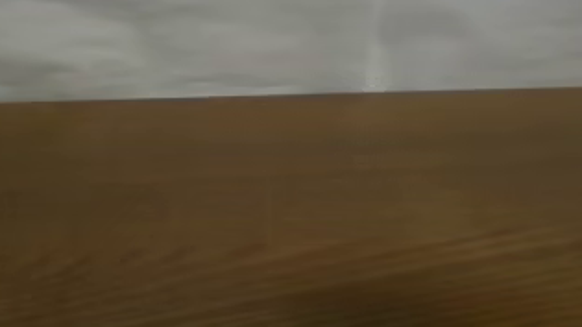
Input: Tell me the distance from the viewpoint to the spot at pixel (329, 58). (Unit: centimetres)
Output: 65.7
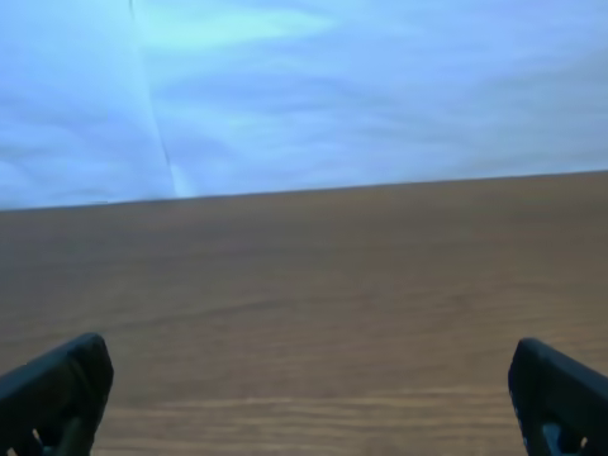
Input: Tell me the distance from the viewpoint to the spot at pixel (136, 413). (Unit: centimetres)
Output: 33.4
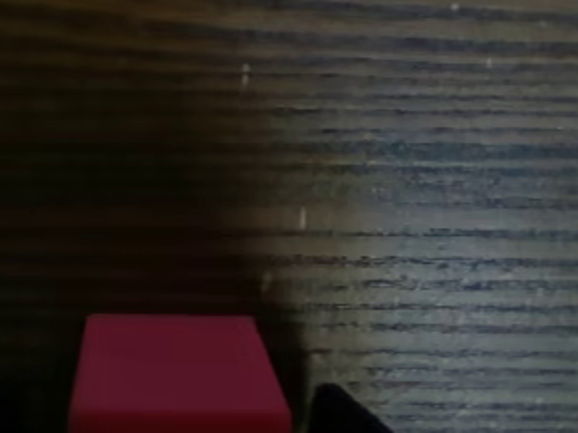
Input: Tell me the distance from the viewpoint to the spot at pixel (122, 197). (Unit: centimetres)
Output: 9.3
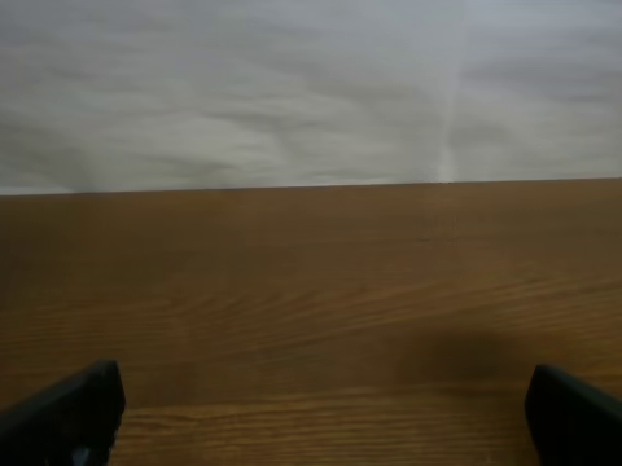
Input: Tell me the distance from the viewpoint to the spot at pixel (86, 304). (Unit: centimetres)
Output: 39.4
